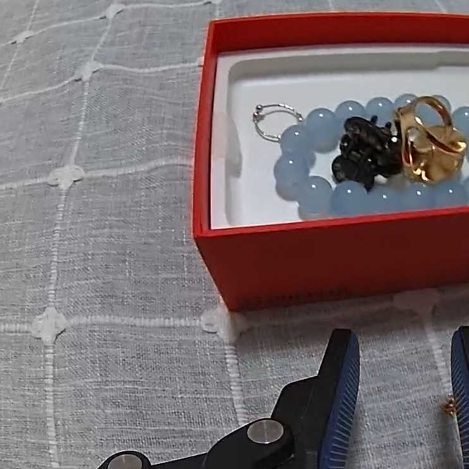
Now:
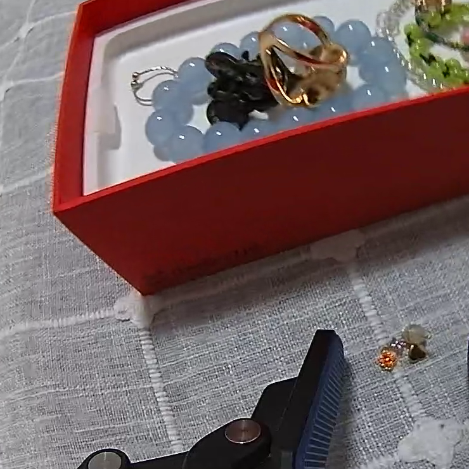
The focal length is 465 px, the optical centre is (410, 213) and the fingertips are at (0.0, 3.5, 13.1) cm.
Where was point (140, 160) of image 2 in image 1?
[264, 194]
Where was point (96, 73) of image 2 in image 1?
[221, 96]
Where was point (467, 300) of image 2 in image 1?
out of view
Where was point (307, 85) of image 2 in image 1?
[424, 161]
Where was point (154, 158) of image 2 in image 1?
[276, 195]
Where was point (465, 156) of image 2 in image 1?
out of view
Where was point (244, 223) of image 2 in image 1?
[353, 271]
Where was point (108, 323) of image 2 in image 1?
[193, 332]
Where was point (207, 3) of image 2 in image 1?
[332, 52]
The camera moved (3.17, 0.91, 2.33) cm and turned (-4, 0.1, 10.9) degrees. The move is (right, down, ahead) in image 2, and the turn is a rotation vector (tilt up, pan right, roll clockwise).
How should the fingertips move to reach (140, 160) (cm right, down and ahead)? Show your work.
In image 1: (264, 194)
Lens distortion: too large to triangulate
Depth ~ 11.9 cm
Right of the camera ~ -7.9 cm
Down from the camera ~ -1.6 cm
Offset = (right, down, depth) - fingertips = (-7.9, -1.6, 11.9) - (0.0, 3.5, 13.1) = (-7.9, -5.1, -1.2) cm
Is that point where the fingertips would close? no
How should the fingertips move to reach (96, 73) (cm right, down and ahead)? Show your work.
In image 1: (221, 96)
Lens distortion: too large to triangulate
Depth ~ 12.8 cm
Right of the camera ~ -10.8 cm
Down from the camera ~ -4.8 cm
Offset = (right, down, depth) - fingertips = (-10.8, -4.8, 12.8) - (0.0, 3.5, 13.1) = (-10.8, -8.3, -0.3) cm
Is that point where the fingertips would close? no
